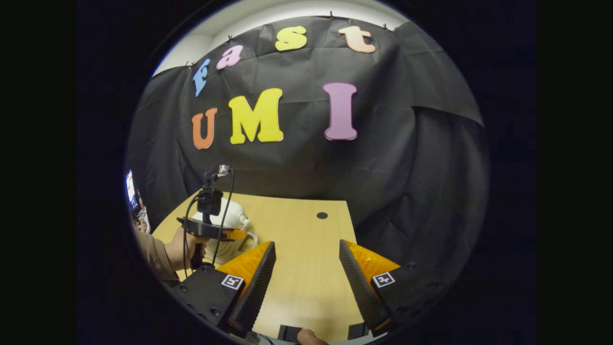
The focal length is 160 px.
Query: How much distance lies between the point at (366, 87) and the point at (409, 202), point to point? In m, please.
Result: Best guess: 0.763 m.
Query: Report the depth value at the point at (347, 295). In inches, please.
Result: 14.5 in.
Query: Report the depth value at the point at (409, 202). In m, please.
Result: Its depth is about 0.796 m.
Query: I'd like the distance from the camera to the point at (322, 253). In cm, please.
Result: It's about 56.0 cm away.
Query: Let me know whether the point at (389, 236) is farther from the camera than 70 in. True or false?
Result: False.
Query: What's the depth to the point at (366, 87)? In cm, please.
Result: It's roughly 57.6 cm from the lens.
